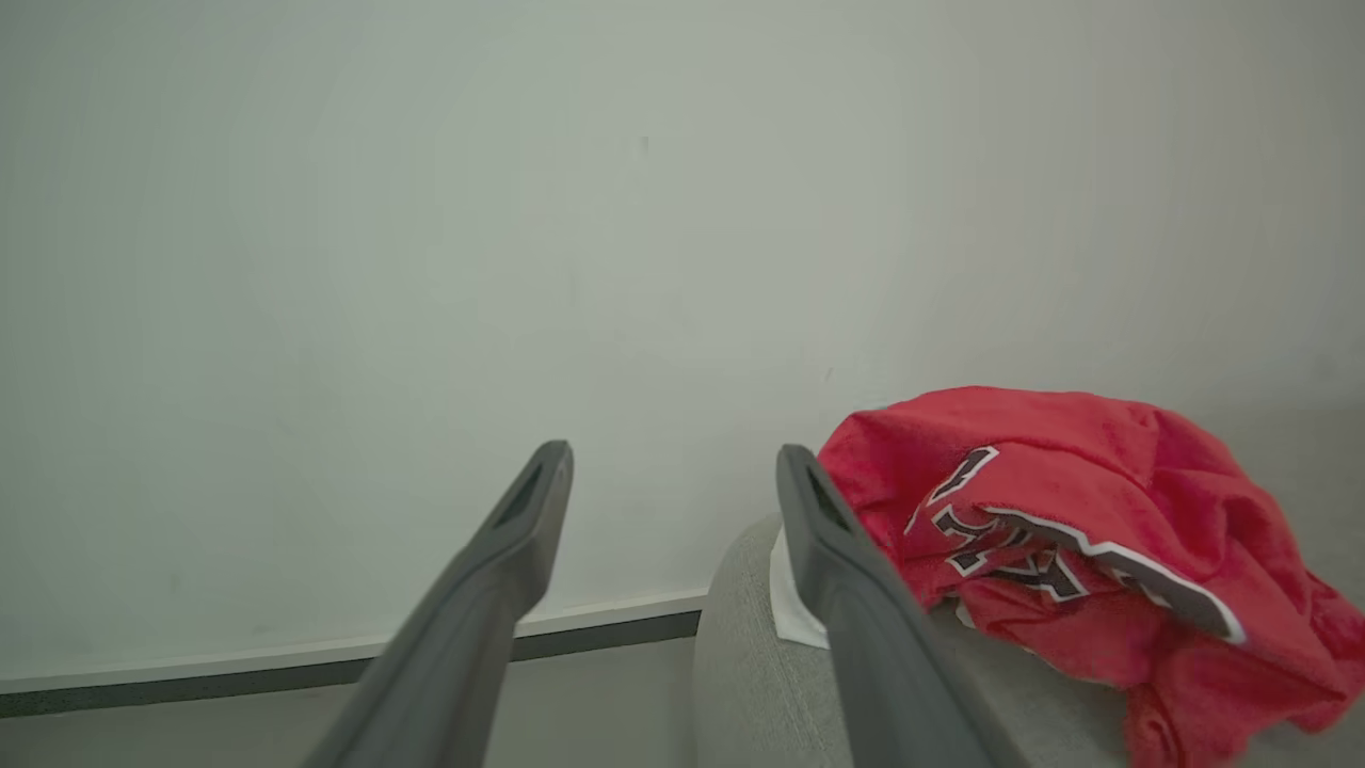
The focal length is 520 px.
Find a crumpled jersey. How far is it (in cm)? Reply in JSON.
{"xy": [1065, 501], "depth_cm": 16.6}
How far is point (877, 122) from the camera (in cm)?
48.8
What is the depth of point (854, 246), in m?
0.532
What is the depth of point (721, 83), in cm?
46.4
